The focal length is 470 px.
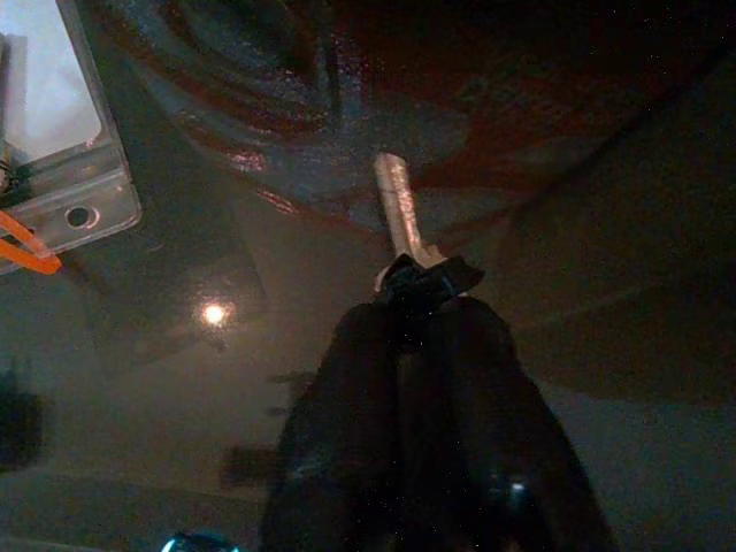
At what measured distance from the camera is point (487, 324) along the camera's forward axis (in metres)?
0.080

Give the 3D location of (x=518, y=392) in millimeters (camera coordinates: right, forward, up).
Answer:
(21, 66, -17)

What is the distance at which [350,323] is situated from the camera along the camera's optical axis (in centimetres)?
8.1

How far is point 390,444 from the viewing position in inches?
2.32

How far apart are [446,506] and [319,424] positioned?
0.069 feet

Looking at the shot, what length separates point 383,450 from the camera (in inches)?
2.28

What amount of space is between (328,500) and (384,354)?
0.025m

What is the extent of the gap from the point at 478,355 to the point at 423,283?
24mm

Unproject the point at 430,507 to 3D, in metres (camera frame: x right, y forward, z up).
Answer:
(0.009, 0.065, -0.033)

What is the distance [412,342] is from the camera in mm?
91

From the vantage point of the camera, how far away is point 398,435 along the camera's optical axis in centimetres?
6.1

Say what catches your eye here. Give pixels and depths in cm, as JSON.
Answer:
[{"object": "dark-headed silver key", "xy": [397, 207], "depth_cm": 13.1}]

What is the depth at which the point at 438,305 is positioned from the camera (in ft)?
0.297

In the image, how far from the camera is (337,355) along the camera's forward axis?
73 millimetres
